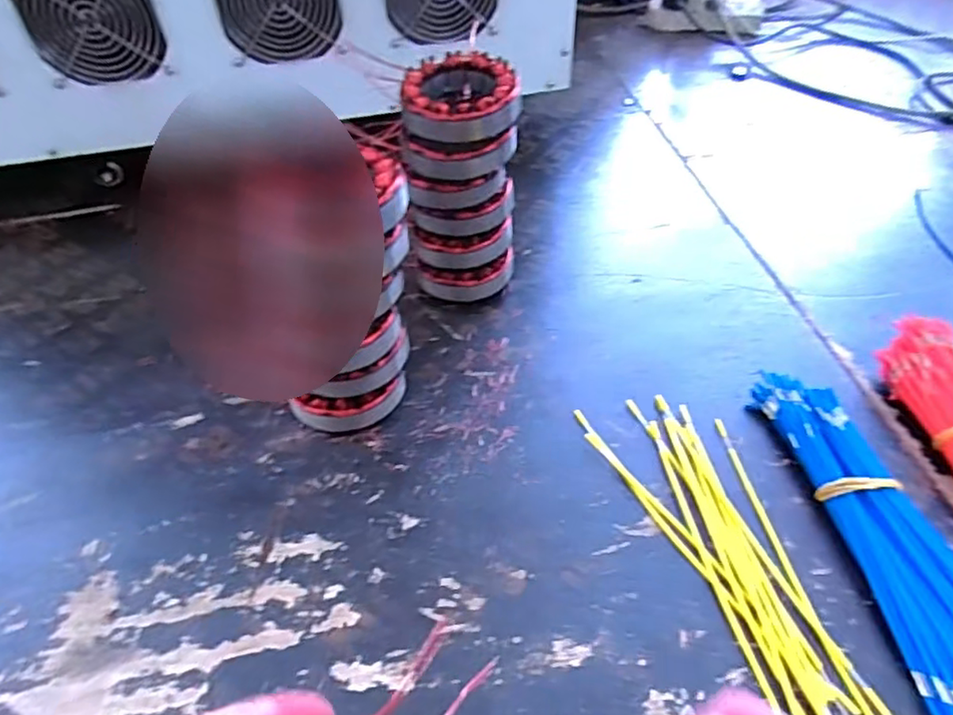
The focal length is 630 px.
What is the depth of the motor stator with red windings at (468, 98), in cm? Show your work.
Opposite edges: (399, 95), (521, 96)
Real size: about 9.1 cm
Size in the image = sqrt((521 - 399)^2 + (96 - 95)^2) = 122 px
Depth = focal length * real size / size in the image = 630 * 9.1 / 122 = 47.0 cm
